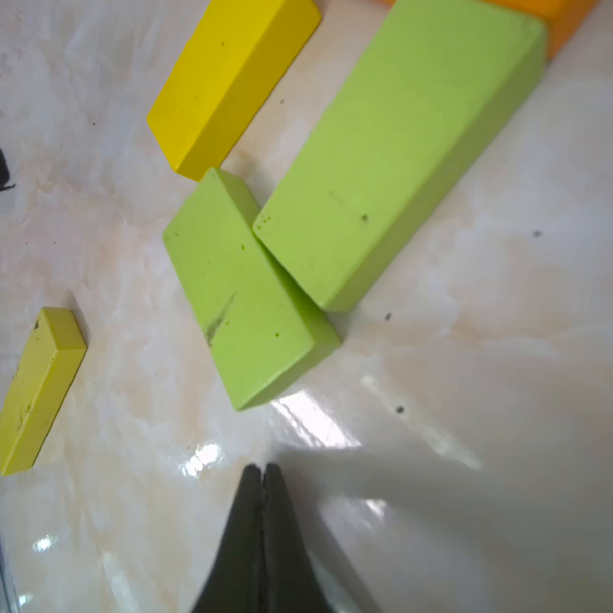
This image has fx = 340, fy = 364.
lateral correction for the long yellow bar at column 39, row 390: left
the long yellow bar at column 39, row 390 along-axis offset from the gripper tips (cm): 6.6
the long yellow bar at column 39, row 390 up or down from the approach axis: down
